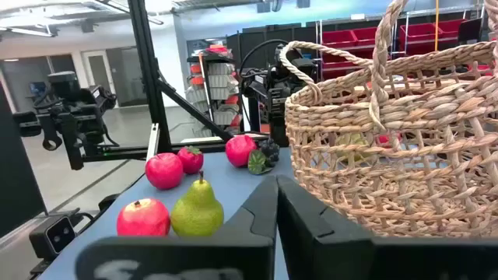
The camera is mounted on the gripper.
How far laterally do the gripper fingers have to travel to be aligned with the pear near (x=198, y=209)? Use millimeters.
left 82 mm
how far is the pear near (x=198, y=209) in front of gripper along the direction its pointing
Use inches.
7.7 in
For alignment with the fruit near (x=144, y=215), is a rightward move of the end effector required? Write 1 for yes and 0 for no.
0
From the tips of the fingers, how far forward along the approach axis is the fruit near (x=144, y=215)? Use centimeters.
19.8 cm
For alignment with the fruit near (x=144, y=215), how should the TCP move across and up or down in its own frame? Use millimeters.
left 158 mm, then down 164 mm
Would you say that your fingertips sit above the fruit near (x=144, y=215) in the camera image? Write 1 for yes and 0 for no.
1
